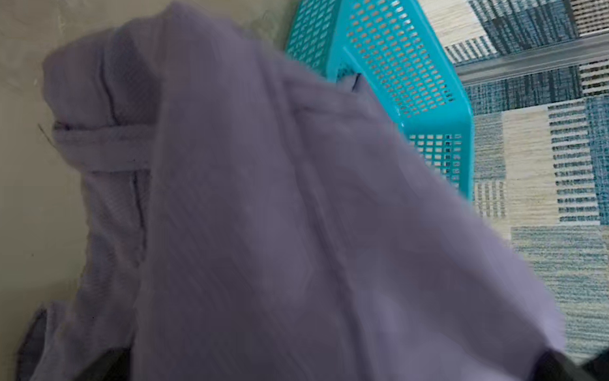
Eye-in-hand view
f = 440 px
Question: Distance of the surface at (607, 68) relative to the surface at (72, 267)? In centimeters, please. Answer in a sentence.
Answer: The real-world distance between the surface at (72, 267) and the surface at (607, 68) is approximately 86.1 centimetres.

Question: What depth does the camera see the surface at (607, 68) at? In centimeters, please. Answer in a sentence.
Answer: Looking through the camera, the surface at (607, 68) is about 73.6 centimetres away.

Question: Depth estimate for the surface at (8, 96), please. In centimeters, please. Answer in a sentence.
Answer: The picture puts the surface at (8, 96) at a depth of 26.3 centimetres.

